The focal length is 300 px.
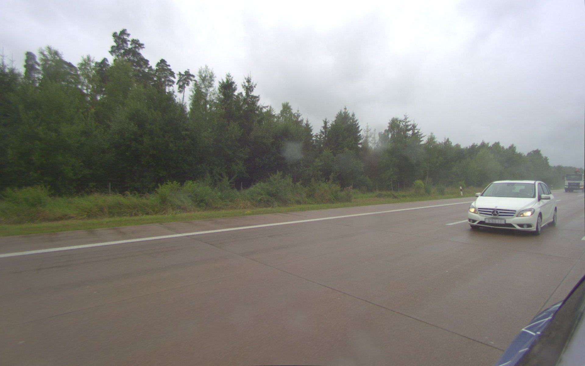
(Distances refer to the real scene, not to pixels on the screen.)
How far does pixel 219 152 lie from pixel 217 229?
2040cm

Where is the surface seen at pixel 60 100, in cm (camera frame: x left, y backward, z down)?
(1404, -1862, -469)

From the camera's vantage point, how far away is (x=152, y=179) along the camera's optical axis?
24.4 meters

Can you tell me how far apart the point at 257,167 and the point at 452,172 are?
147 ft

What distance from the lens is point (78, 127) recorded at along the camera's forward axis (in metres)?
19.8

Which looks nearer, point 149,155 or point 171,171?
point 149,155

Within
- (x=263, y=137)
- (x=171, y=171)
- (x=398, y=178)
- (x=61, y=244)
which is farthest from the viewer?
(x=398, y=178)

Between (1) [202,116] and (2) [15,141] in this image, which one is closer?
(2) [15,141]

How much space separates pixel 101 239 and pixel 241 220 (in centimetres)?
467

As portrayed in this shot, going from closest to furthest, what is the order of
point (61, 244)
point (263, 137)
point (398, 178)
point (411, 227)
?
point (61, 244) → point (411, 227) → point (263, 137) → point (398, 178)

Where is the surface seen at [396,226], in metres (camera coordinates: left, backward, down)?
(-3.48, -9.73, 1.46)

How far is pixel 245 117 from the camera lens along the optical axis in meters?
30.1

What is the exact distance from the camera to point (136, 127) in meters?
23.1

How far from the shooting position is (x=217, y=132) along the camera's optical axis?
86.8 feet

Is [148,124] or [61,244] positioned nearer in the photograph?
[61,244]

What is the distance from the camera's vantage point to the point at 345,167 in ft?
131

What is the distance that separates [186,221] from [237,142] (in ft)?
63.8

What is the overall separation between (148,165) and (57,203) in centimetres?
892

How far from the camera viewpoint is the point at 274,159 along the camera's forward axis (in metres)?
28.7

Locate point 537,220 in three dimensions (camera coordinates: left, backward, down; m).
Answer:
(-6.89, -8.39, 1.10)

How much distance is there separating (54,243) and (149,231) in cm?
220

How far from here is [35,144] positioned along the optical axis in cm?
1795

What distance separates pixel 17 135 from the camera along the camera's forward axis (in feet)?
61.1
